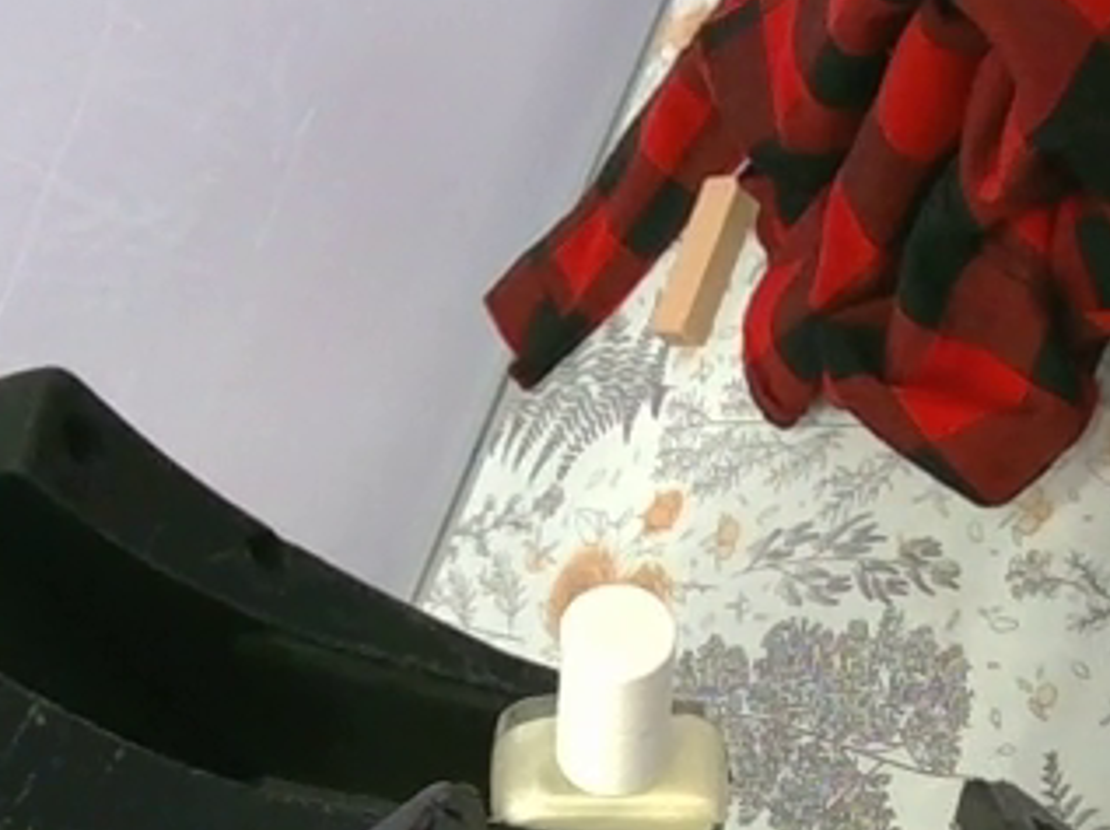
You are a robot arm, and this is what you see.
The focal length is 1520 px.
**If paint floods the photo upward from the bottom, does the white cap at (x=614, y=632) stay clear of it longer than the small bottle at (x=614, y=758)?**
yes

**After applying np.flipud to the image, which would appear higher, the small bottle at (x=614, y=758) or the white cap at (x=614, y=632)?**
the small bottle

